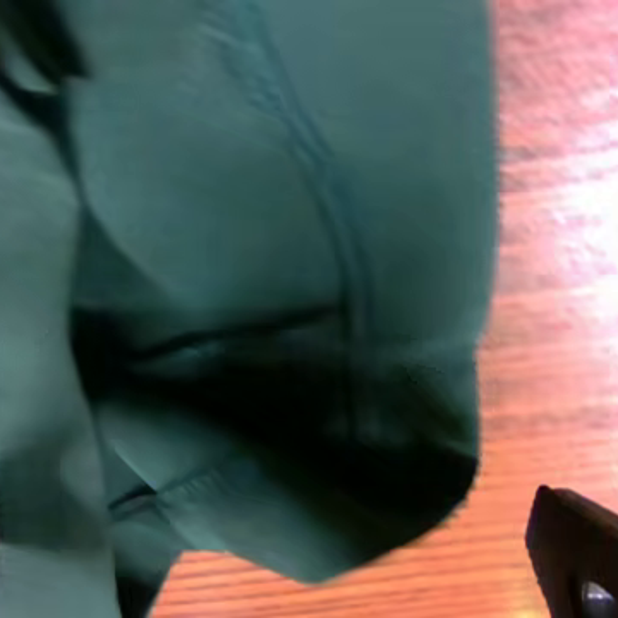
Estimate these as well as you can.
What depth does the camera see the green cloth at column 110, row 282 at in inches?
=> 3.8 inches
If I want the fingers aimed exactly at the green cloth at column 110, row 282, how do I shift them without going forward in inches?
=> 1.1 inches left, 1.4 inches up
